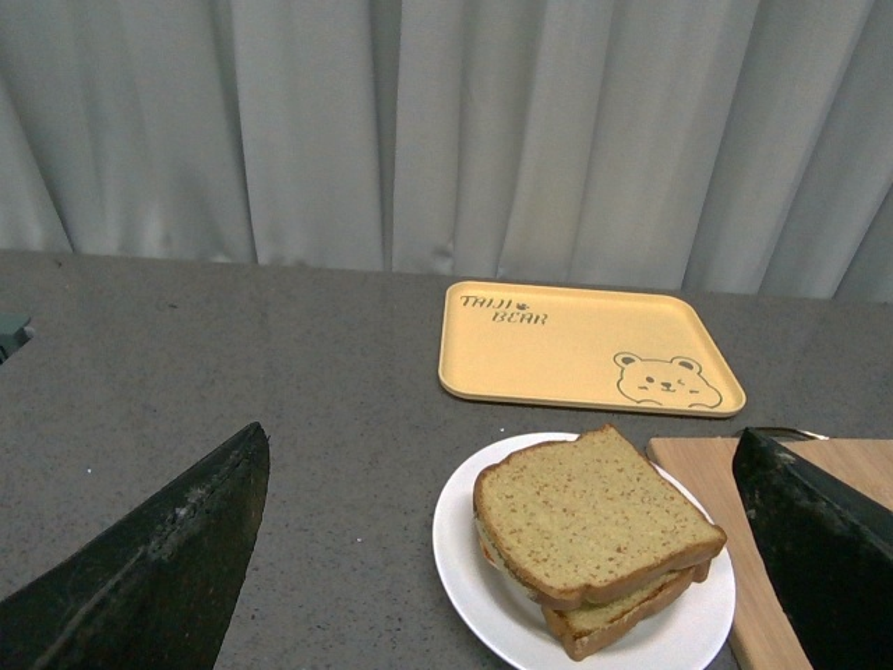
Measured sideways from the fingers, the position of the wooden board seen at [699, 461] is 20.7 centimeters to the right.
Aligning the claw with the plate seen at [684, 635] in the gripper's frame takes 13.4 centimeters to the right and 25.2 centimeters down.
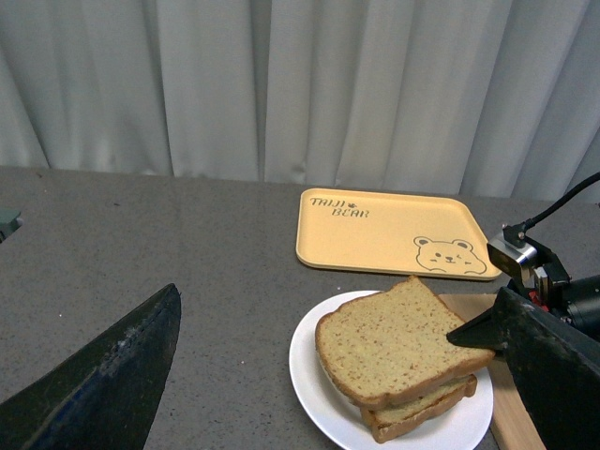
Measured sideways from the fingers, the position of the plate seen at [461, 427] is 13.5 centimeters to the right.
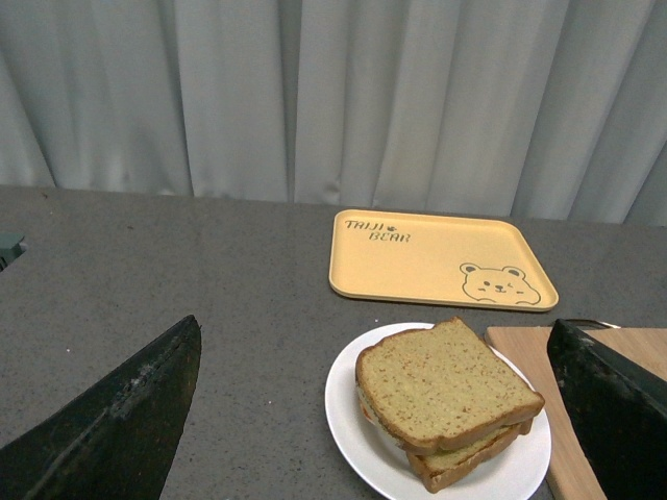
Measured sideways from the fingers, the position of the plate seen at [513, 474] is 13.5 centimeters to the right.
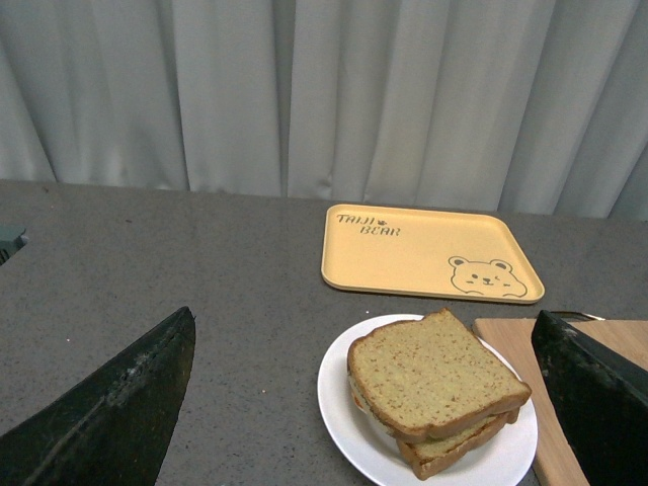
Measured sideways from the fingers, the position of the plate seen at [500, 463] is 13.7 centimeters to the right.
